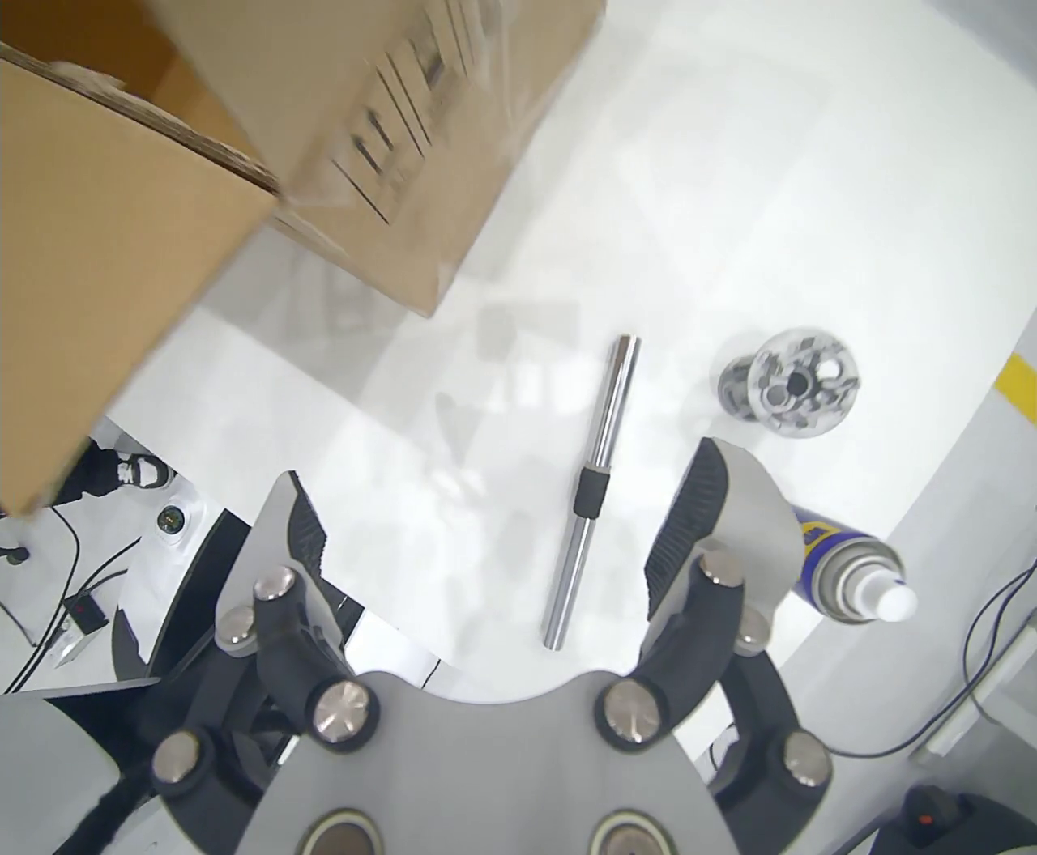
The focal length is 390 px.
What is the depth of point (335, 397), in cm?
29.6
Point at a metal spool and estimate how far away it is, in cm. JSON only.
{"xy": [791, 380], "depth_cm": 20.6}
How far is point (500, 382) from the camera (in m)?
0.28
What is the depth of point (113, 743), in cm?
48.9
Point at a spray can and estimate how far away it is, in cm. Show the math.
Pixel: (851, 571)
Endpoints: (831, 617), (864, 534)
Size in the image = sqrt((864 - 831)^2 + (617 - 534)^2) = 89 px
Physical size: about 4.2 cm
Depth = focal length * physical size / size in the image = 390 * 4.2 / 89 = 18.4 cm
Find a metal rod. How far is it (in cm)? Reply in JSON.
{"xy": [591, 495], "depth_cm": 26.5}
